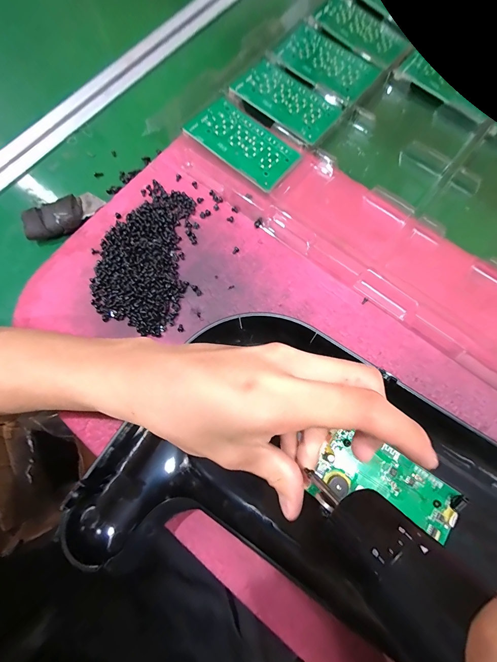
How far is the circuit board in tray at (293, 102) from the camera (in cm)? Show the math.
Edges: (245, 73), (329, 129)
True size ≈ 10.2 cm
Size in pixels = √((329 − 245)² + (129 − 73)²) = 101 px
Focal length ≈ 300 px
Depth = focal length × true size ÷ size in pixels = 300 × 10.2 ÷ 101 = 30.3 cm
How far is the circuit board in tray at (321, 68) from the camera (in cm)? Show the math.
Edges: (284, 40), (366, 89)
True size ≈ 10.5 cm
Size in pixels = √((366 − 284)² + (89 − 40)²) = 96 px
Depth = focal length × true size ÷ size in pixels = 300 × 10.5 ÷ 96 = 32.8 cm
